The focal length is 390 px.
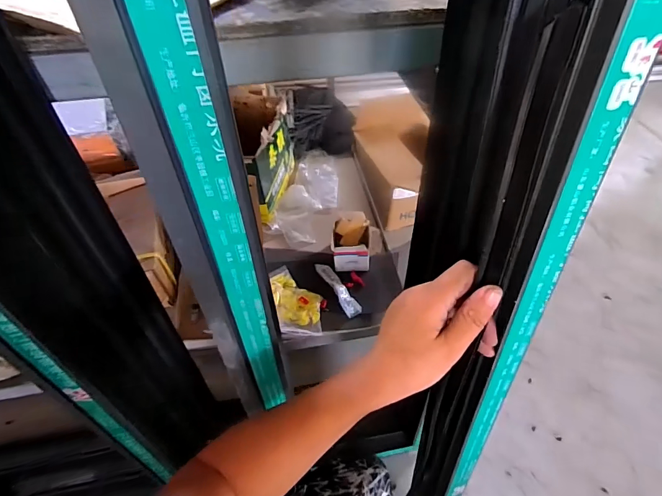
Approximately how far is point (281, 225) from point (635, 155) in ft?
5.69

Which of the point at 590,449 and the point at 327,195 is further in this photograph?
the point at 327,195

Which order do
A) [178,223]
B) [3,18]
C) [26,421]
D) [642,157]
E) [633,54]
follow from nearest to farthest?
1. [633,54]
2. [178,223]
3. [3,18]
4. [26,421]
5. [642,157]

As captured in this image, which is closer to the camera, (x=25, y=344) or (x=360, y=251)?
(x=25, y=344)

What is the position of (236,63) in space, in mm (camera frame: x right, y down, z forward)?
(-101, -196, 433)

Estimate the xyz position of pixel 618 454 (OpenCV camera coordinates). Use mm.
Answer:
(679, 487, 859)

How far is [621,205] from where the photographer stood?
163.2 centimetres

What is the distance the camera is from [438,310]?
28.8 centimetres

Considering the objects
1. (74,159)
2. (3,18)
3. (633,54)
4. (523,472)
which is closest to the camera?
(633,54)

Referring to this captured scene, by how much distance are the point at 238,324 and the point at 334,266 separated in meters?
0.71

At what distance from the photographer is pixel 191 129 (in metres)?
0.23

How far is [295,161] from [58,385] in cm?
107.8

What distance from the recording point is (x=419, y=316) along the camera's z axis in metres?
0.29

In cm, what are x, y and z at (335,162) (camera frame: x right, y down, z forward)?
(1.7, -29.9, 138.5)

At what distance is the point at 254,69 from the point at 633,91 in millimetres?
359

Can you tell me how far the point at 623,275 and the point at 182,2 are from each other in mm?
1591

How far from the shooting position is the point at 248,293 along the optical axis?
32.2cm

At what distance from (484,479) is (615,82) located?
90.3cm

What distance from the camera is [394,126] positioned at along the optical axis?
1.37 m

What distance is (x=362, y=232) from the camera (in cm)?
107.7

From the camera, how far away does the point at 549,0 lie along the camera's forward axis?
0.709 feet

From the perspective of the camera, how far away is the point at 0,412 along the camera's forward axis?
90.4 cm
